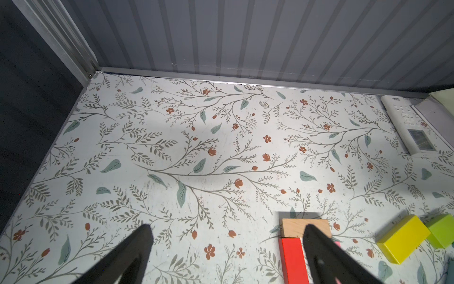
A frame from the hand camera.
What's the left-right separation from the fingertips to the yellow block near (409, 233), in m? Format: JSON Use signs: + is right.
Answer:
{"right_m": 0.293}
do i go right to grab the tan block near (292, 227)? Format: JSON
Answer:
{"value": true}
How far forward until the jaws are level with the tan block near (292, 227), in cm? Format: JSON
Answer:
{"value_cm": 10.0}
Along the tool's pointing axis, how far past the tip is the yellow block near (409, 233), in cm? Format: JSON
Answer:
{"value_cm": 10.3}
